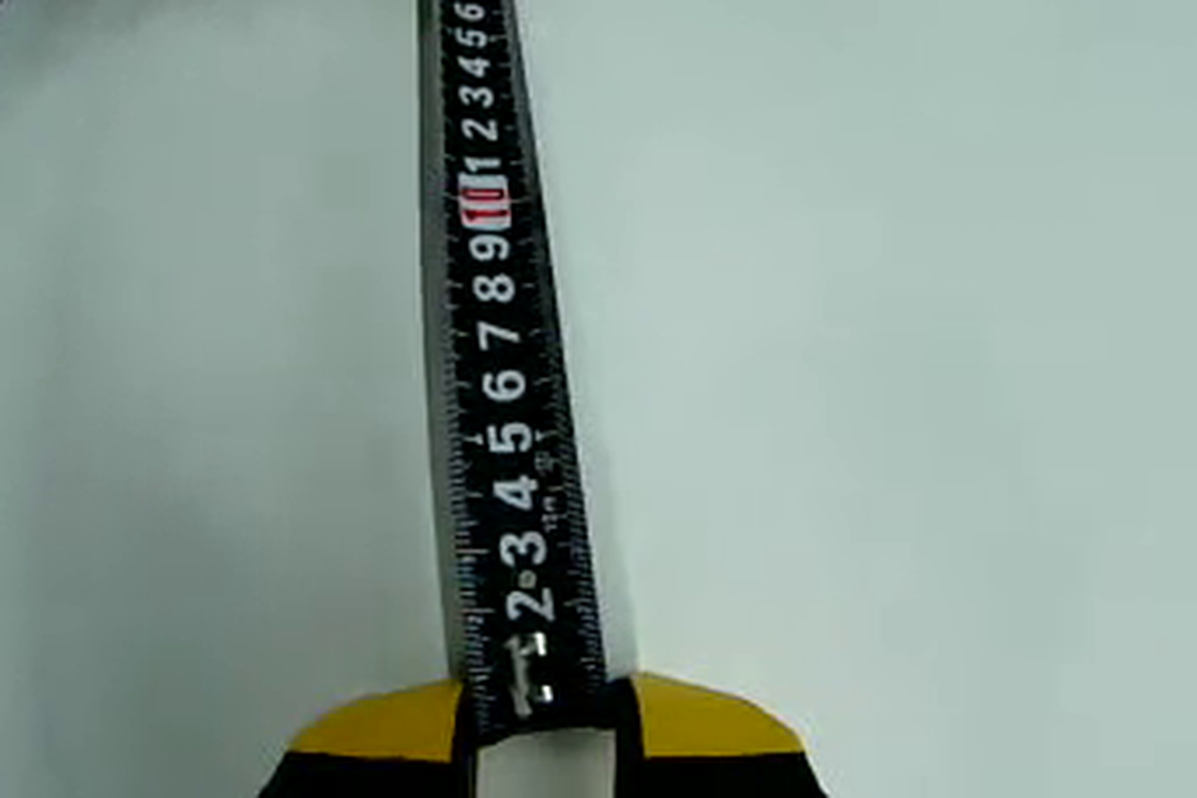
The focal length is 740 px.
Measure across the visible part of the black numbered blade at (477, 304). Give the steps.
Real span ≈ 2.0 cm
Opposite edges: (437, 309), (551, 296)
Span in the image = √((551 − 437)² + (309 − 296)²) = 115 px
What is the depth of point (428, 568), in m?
0.134
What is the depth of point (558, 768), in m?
0.118
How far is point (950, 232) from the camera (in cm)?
16.0
